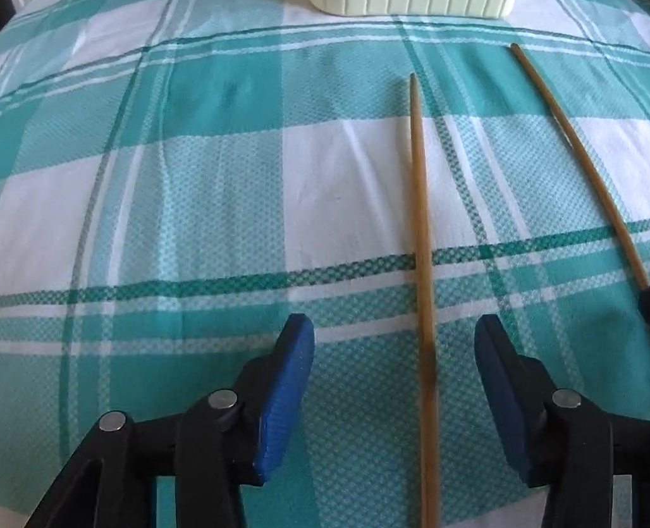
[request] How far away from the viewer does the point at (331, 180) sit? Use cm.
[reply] 16.3 cm, roughly.
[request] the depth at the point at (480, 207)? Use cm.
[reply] About 15.6 cm.
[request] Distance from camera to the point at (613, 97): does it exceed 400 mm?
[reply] Nope.
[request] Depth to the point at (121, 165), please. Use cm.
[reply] I'd say 17.1 cm.
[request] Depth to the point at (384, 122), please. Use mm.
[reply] Approximately 178 mm.
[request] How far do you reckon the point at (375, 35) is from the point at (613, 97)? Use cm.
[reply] About 16.9 cm apart.
